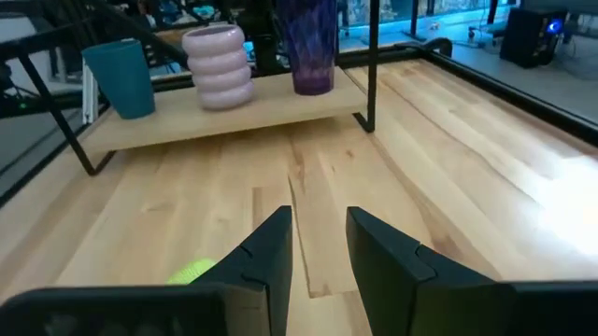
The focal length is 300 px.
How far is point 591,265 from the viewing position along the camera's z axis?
0.756 ft

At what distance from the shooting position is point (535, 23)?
2747mm

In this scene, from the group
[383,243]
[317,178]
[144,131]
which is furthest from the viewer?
[144,131]

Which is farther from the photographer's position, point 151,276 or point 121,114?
point 121,114

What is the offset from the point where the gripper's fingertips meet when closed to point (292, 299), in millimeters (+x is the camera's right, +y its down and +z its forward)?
(-14, 84, 126)

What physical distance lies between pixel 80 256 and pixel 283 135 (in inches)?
11.44

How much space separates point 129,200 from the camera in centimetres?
36.6

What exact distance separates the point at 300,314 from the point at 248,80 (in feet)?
1.090

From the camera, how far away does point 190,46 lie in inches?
15.69

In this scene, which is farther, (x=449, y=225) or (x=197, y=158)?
(x=197, y=158)

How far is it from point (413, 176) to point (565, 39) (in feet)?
13.339

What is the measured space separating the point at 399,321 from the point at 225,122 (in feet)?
1.246

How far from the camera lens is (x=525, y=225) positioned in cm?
26.9

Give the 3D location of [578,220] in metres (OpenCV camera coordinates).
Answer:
(0.251, 0.047, 0.268)

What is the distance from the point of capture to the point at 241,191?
1.175ft

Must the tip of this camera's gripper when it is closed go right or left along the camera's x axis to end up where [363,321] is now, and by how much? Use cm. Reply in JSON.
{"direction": "right", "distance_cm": 3.7}

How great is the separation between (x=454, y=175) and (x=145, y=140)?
39.0 centimetres

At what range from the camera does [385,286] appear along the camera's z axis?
0.245 ft

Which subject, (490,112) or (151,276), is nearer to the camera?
(151,276)

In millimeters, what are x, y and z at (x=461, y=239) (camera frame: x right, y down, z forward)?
(143, 63, 264)

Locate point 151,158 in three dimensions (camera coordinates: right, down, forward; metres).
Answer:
(-0.217, -0.014, 0.450)

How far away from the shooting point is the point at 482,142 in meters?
0.390

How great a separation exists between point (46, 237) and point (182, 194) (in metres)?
0.146

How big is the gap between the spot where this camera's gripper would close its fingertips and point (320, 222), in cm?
19.7

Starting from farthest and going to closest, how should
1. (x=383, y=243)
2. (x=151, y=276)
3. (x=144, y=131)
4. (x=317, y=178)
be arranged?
(x=144, y=131), (x=317, y=178), (x=151, y=276), (x=383, y=243)

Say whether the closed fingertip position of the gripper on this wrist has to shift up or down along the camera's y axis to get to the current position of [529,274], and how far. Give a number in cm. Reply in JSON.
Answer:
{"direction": "down", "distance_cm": 6.4}

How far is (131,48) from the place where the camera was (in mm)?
422
